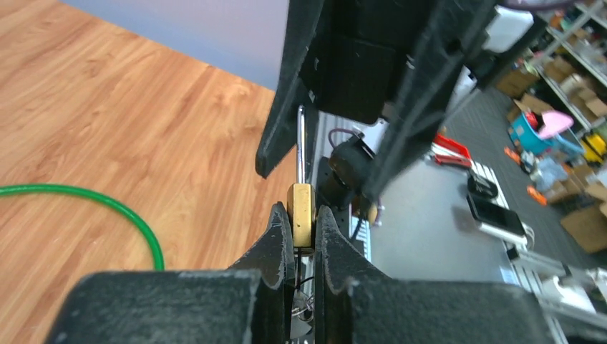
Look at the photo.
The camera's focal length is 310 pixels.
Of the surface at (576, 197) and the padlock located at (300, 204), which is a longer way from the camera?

surface at (576, 197)

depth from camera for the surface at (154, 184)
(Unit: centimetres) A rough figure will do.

48

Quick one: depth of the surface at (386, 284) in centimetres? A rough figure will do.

3

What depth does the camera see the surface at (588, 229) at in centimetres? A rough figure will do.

257

